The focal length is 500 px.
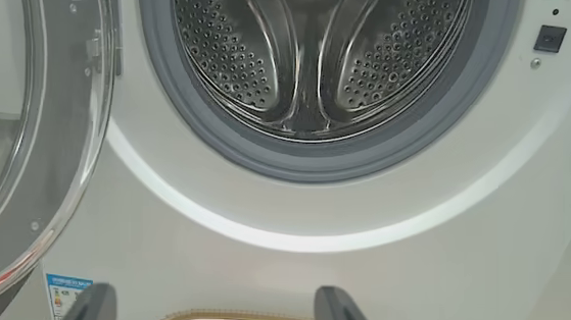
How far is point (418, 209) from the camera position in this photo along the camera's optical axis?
0.549m

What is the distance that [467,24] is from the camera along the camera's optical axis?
0.488m

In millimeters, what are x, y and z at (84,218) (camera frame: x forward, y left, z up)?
(547, 229, -65)

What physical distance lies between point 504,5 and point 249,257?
341mm

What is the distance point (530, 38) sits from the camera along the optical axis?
47.9 centimetres

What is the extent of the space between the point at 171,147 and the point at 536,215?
383mm

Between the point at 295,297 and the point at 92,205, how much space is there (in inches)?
10.32

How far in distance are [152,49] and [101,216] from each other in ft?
0.644

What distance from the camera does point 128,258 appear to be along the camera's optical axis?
1.876ft

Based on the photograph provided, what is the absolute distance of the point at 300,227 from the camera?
55.7 centimetres

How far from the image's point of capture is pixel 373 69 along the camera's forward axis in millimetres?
830

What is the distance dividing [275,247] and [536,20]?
12.58 inches

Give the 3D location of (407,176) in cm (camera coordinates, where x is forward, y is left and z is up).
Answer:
(53.9, -12.4, -1.9)

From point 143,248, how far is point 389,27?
1.621 feet

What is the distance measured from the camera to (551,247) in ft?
1.809

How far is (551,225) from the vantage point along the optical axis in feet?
1.774

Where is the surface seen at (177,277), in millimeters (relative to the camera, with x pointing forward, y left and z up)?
(581, 130, -142)

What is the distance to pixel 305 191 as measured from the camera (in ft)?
1.807
